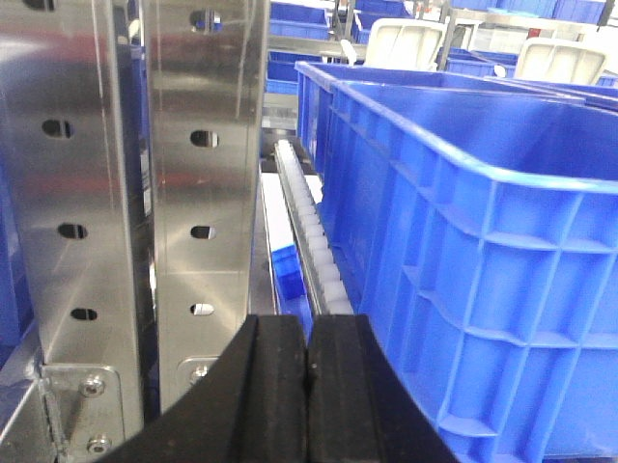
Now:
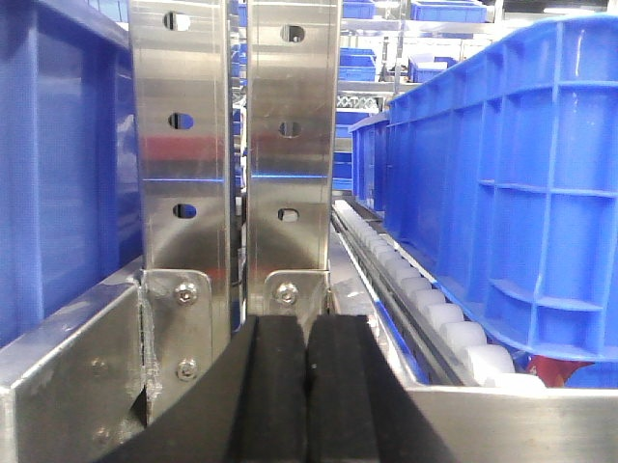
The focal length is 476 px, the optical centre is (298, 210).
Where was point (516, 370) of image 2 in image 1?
hidden
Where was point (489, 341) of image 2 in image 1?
hidden
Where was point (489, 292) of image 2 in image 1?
hidden
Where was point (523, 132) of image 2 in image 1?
[446, 264]
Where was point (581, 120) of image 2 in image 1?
[504, 271]
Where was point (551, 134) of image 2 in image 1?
[473, 280]
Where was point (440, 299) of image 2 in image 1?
hidden
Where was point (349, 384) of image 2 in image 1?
on the gripper
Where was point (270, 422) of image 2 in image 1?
on the gripper
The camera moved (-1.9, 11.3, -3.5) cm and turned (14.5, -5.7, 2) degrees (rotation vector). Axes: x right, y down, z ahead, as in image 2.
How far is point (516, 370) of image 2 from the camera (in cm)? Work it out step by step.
In image 1: hidden, so can't triangulate
Estimated depth ≈ 26.8 cm
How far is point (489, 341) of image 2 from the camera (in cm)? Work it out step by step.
In image 1: hidden, so can't triangulate
Estimated depth ≈ 27.6 cm
